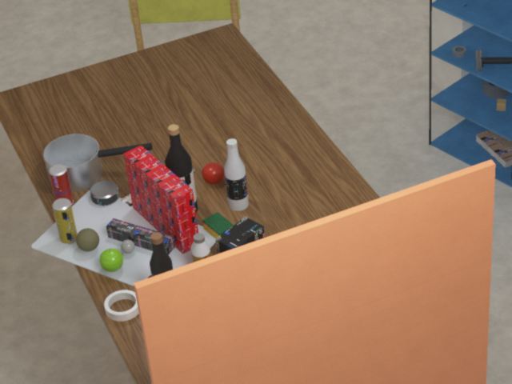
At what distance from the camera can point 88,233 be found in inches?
152.14

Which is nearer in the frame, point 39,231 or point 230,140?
point 230,140

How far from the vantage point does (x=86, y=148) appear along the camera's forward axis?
4.219 meters

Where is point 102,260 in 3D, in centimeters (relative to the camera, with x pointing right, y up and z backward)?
(-42.6, -19.0, -379.2)

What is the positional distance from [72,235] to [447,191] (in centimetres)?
120.5

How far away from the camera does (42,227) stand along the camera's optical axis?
17.352 feet

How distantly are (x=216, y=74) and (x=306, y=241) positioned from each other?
1.539m

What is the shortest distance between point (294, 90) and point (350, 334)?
8.627 feet

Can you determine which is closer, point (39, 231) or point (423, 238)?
point (423, 238)

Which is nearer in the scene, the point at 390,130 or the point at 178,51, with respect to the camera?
the point at 178,51

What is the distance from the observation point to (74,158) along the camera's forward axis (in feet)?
13.937

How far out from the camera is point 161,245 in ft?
11.748

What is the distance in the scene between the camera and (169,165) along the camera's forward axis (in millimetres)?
3881

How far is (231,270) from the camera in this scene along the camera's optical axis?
3.086 meters

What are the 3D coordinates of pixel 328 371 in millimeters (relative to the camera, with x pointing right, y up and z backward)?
(182, -450, -3420)

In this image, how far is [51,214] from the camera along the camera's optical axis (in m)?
4.050

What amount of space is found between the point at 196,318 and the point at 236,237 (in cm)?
68.7

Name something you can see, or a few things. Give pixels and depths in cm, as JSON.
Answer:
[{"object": "can", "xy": [61, 182], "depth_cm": 399.5}, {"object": "box", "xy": [137, 234], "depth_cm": 387.5}]
